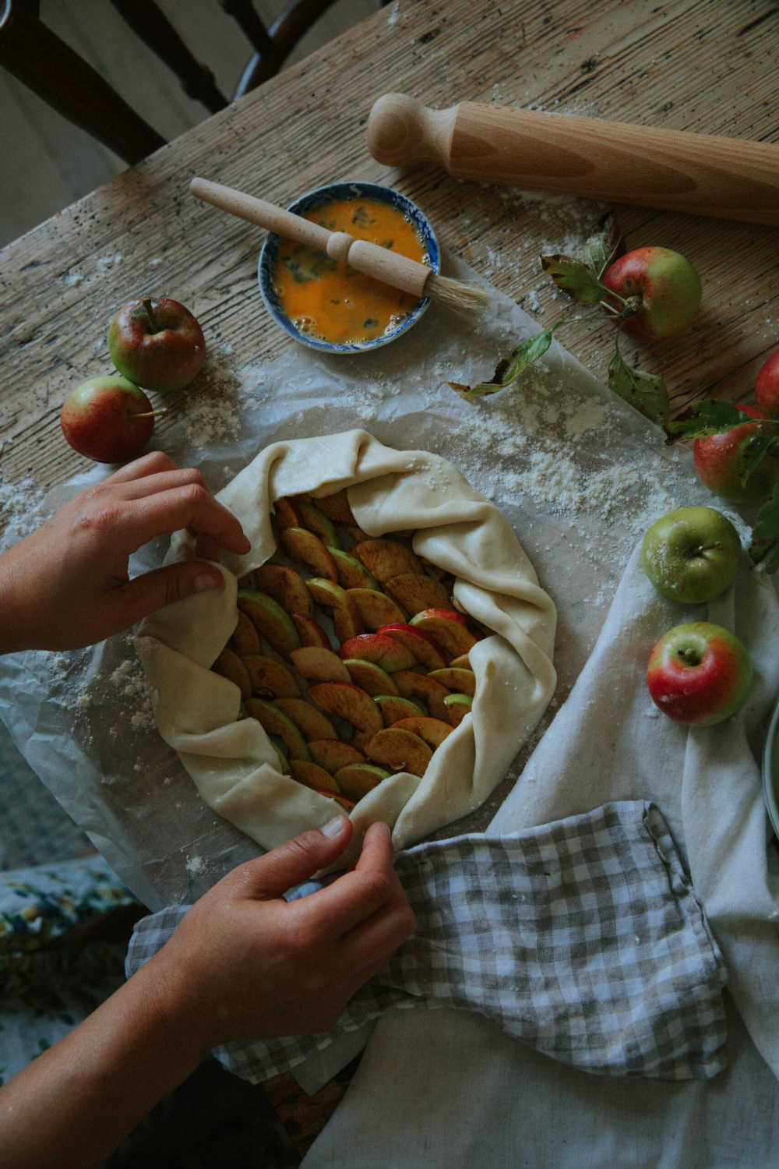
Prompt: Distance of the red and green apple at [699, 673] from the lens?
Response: 0.662 m.

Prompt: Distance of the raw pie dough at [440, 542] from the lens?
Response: 0.725 m.

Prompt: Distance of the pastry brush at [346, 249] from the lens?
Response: 0.757 m.

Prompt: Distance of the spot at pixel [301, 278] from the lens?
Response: 0.792 m.

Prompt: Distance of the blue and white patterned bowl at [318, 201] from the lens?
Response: 0.793 m.

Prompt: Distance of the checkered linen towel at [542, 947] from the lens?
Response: 0.663 m.

